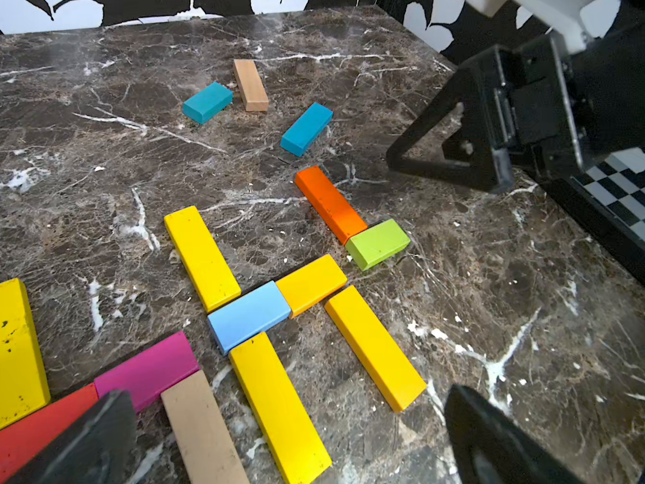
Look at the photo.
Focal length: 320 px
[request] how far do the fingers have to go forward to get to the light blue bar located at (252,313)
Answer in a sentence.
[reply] Ignoring sideways offset, the light blue bar located at (252,313) is ahead of the fingertips along the tool axis by 0.131 metres.
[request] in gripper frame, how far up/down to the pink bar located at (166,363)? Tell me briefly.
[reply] It's 0.094 metres down in the gripper's frame.
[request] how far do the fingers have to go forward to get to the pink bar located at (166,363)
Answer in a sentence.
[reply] Ignoring sideways offset, the pink bar located at (166,363) is ahead of the fingertips along the tool axis by 0.092 metres.
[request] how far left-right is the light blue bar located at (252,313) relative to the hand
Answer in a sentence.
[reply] The arm's lateral step to align the jaws with the light blue bar located at (252,313) is 0.025 metres left.
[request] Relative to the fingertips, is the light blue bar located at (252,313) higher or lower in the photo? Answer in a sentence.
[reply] In the photo, the light blue bar located at (252,313) appears higher than the fingertips.
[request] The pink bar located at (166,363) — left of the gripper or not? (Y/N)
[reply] Y
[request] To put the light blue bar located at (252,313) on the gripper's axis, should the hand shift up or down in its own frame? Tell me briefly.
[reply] The gripper should go down.
